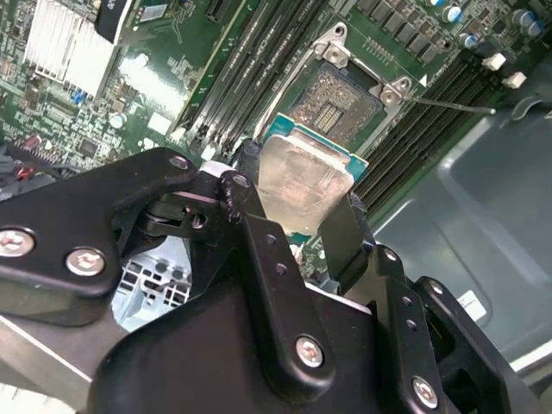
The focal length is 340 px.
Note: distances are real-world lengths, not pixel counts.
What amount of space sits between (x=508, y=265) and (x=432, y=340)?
10.6 centimetres

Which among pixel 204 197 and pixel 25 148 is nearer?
pixel 204 197

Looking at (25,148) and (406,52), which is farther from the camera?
(25,148)

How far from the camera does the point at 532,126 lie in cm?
20.6

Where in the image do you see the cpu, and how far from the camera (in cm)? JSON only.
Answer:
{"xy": [302, 177], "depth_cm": 14.5}

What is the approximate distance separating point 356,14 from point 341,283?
16.4 cm

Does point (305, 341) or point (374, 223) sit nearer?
point (305, 341)

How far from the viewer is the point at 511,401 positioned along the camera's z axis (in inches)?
3.14

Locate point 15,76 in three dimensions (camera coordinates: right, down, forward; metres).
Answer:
(-0.167, -0.083, 0.218)

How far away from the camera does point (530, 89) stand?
21.6cm

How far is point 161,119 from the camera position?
236 mm

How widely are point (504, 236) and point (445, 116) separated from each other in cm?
9.2

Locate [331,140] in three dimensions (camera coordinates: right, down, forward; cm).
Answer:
(4.0, -4.6, 24.2)

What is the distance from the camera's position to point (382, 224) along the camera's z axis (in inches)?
11.04

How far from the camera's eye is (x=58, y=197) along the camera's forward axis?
0.070m

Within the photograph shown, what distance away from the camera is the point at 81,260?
0.060 meters

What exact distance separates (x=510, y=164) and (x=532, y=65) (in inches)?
2.79

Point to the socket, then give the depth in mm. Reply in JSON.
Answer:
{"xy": [341, 96], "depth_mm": 224}

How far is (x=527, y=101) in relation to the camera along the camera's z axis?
21.2 centimetres
